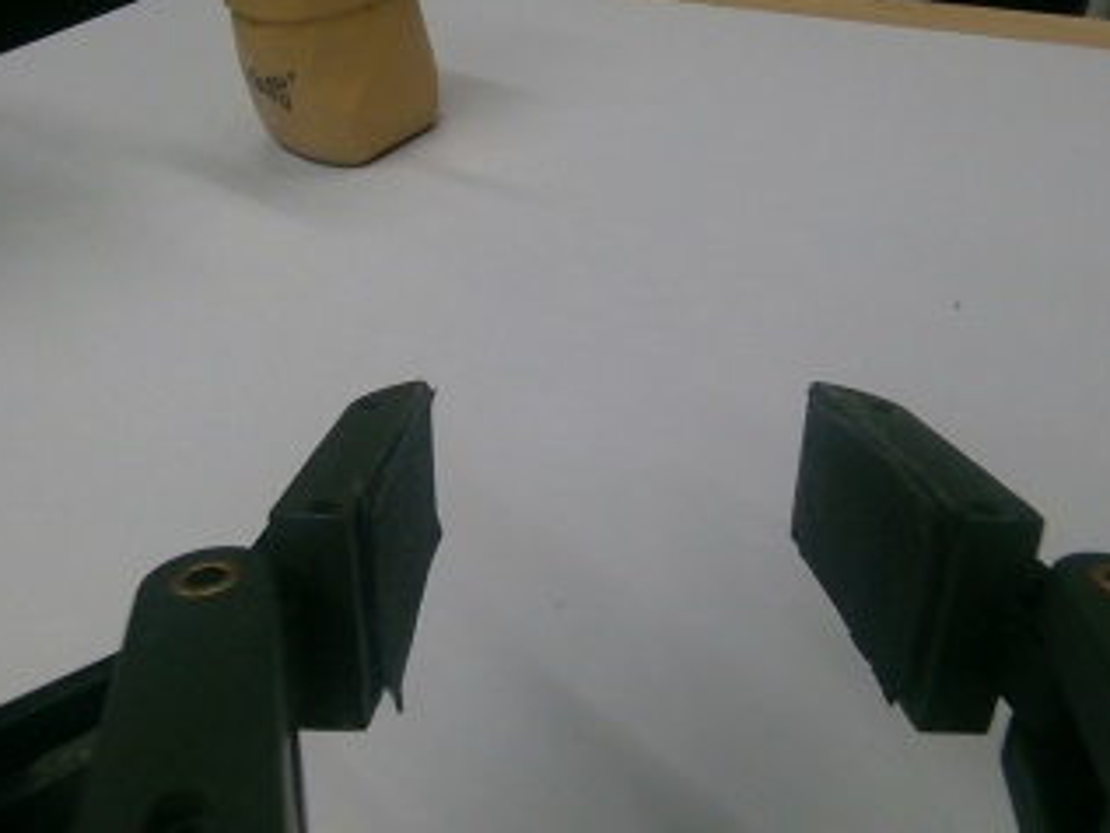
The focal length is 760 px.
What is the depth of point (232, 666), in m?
0.060
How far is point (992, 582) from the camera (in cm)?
7.3
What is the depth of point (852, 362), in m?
0.198
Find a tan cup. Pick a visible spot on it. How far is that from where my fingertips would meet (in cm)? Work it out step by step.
Where the fingertips would meet: pixel (611, 471), depth ≈ 11.2 cm
Tan cup: pixel (334, 47), depth ≈ 28.1 cm
Ahead = object depth − fingertip depth = 28.1 − 11.2 = 16.9 cm
Right of the fingertips ≈ -8.9 cm
Down from the fingertips ≈ -14.5 cm
Total distance = √(ahead² + right² + down²) = √(16.9² + (-8.9)² + (-14.5)²) = 24.0 cm
